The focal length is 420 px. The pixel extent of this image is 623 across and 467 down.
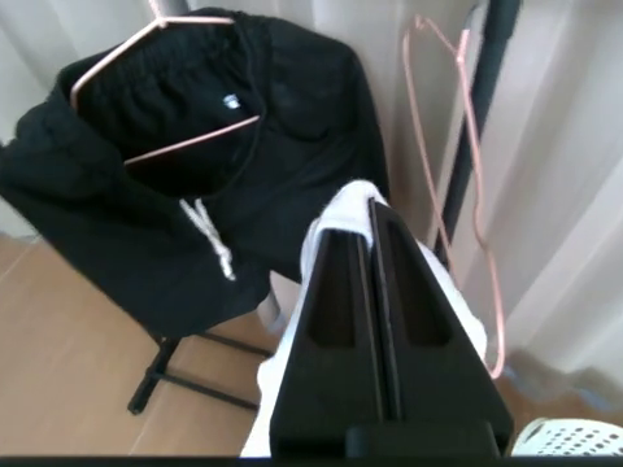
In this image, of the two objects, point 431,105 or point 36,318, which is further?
point 36,318

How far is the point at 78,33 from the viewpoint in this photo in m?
0.722

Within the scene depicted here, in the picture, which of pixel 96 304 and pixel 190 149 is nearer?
pixel 190 149

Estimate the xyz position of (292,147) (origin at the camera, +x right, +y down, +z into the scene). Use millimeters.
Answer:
(-24, -118, 577)

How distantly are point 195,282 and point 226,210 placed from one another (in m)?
0.146

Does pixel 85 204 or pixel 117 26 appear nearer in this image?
pixel 85 204

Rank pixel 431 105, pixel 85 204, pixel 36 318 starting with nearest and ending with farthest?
pixel 85 204 < pixel 431 105 < pixel 36 318

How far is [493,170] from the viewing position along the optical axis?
28.11 inches

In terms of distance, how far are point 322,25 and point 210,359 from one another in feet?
3.813

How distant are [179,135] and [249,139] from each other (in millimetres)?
87

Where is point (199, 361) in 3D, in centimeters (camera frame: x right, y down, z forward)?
(-37.6, 43.2, 143.2)

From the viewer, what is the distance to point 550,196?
2.304ft

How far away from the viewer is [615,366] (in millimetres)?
1066

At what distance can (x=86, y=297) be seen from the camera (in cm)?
164.4

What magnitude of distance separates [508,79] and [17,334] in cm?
176.3

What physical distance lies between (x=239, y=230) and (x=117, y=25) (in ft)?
1.343

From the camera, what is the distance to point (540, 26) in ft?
1.702

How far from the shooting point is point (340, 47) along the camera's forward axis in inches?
21.55

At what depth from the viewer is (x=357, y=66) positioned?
57.3 cm

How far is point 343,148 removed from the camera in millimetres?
639

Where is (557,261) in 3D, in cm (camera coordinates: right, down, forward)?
(50.4, 5.7, 82.9)

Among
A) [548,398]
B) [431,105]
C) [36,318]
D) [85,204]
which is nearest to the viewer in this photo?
[85,204]

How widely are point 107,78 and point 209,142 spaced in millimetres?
135
